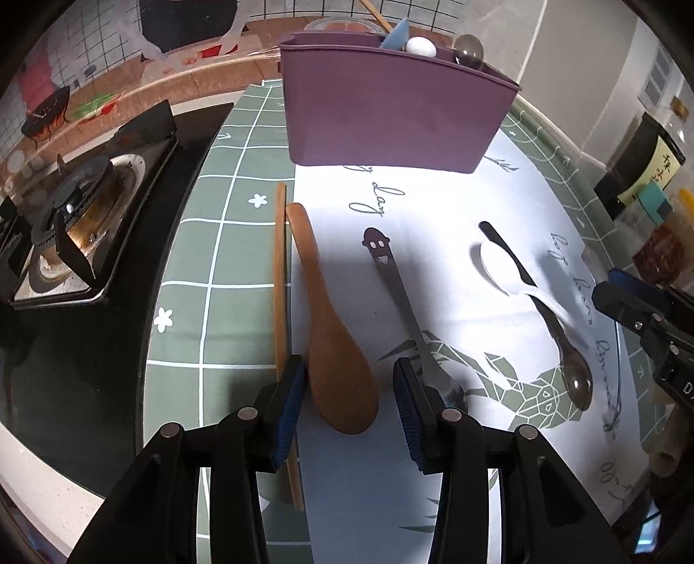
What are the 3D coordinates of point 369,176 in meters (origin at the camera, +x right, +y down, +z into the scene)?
(0.018, -0.095, 0.202)

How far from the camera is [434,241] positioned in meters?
0.174

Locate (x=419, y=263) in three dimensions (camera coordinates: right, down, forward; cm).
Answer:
(4.5, -1.9, 16.4)

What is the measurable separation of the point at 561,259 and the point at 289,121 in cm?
25.8

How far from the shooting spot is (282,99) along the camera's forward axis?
277 millimetres

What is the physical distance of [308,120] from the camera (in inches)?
6.41

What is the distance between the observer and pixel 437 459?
64 millimetres

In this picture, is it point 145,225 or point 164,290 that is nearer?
point 164,290

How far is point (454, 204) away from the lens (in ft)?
0.644

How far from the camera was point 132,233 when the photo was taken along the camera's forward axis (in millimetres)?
152

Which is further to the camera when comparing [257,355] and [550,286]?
[550,286]

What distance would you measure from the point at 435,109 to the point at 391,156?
0.186 feet

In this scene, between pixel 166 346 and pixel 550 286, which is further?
pixel 550 286

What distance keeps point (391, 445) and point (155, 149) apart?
325mm

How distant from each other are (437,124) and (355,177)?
0.266 feet

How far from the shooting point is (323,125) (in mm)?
168

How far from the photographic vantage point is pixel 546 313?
0.154 metres

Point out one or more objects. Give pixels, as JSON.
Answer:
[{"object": "gas stove", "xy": [82, 216]}]
